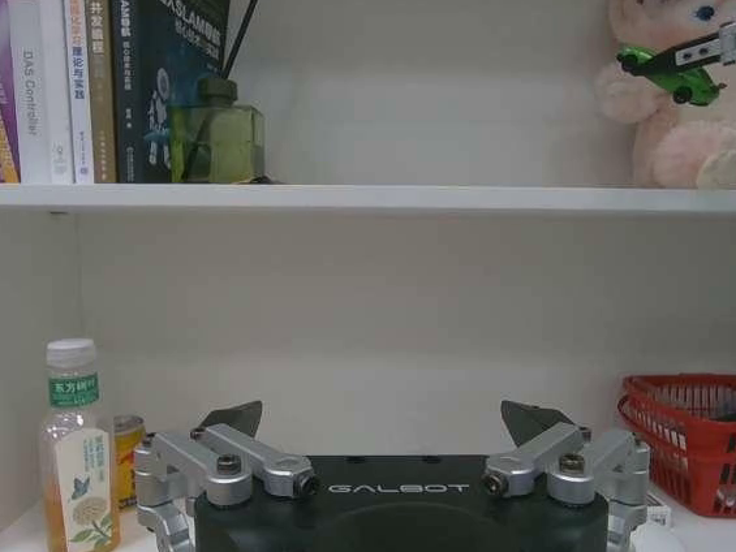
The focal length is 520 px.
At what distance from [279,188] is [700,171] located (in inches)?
15.37

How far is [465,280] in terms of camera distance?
26.79 inches

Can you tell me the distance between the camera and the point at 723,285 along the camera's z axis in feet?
2.288

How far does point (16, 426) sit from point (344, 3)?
2.020ft

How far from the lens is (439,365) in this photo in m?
0.689

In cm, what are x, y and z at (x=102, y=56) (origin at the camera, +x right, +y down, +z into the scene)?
(-23.9, -19.7, 45.9)

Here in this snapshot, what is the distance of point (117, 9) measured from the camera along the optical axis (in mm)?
456

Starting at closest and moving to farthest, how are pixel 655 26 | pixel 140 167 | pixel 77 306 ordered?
pixel 140 167, pixel 655 26, pixel 77 306

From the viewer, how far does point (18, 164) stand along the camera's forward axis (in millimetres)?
471

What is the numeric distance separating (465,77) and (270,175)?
0.276 metres

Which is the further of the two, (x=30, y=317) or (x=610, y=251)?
(x=610, y=251)

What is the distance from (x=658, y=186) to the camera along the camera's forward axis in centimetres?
56.4

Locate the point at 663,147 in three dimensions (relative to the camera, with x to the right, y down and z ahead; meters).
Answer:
(0.304, -0.132, 0.537)

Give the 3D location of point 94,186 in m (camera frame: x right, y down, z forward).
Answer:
(-0.226, -0.074, 0.418)

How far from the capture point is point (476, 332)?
2.254ft

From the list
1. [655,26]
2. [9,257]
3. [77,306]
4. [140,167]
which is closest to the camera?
[140,167]

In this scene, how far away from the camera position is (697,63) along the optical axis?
36.0 centimetres

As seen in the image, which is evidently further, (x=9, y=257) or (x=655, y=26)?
(x=655, y=26)

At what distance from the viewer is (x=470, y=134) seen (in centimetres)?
66.4

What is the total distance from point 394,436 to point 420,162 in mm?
368

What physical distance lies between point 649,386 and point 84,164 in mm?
716

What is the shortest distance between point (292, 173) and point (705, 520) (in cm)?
61.7
